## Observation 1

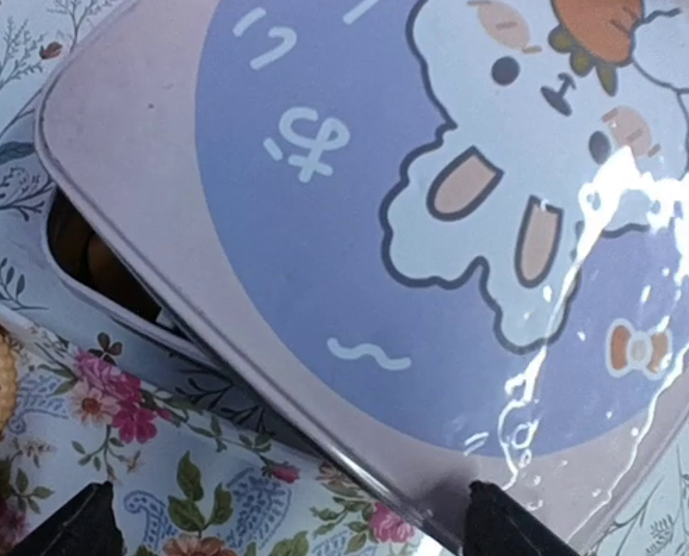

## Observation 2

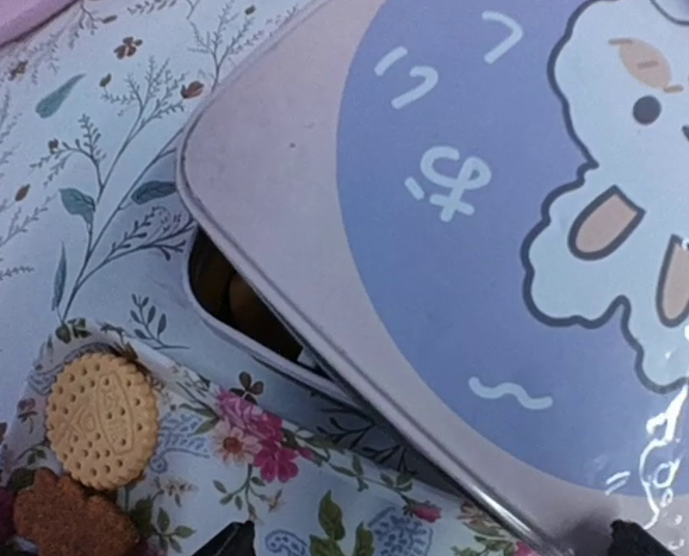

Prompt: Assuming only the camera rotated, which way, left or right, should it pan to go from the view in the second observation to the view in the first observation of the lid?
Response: right

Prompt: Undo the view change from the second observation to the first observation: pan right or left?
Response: left

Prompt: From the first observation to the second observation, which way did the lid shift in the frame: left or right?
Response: right

